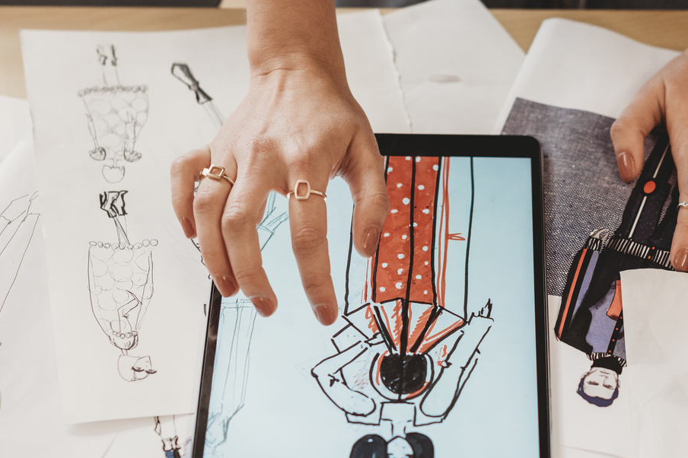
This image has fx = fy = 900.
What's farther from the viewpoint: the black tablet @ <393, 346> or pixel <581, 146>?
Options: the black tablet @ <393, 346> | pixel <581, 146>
pixel <581, 146>
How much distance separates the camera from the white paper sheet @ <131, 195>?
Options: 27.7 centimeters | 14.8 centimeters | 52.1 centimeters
52.1 centimeters
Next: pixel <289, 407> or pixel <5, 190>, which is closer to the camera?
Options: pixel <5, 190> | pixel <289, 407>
pixel <289, 407>
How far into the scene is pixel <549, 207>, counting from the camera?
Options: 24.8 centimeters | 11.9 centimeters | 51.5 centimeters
51.5 centimeters
